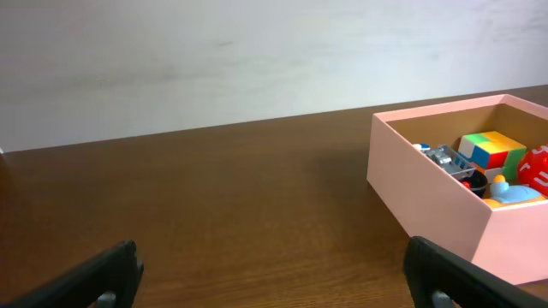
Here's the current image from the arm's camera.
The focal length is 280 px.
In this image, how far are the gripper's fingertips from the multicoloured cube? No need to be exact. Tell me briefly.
About 376 mm from the multicoloured cube.
